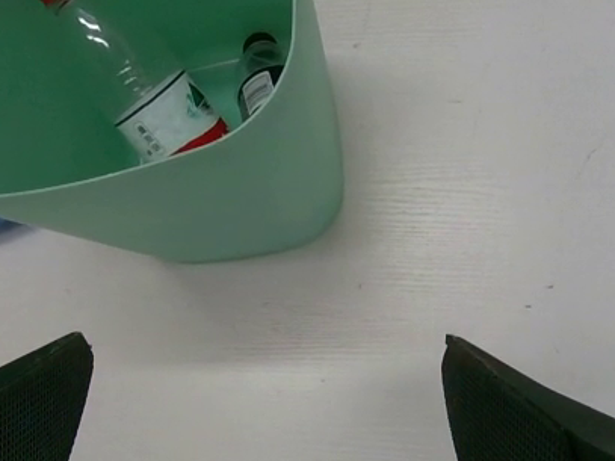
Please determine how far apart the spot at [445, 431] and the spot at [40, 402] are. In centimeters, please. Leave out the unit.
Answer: 37.3
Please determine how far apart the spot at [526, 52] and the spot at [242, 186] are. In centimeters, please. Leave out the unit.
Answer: 30.6
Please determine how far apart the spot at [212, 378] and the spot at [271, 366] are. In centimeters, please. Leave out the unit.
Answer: 5.1
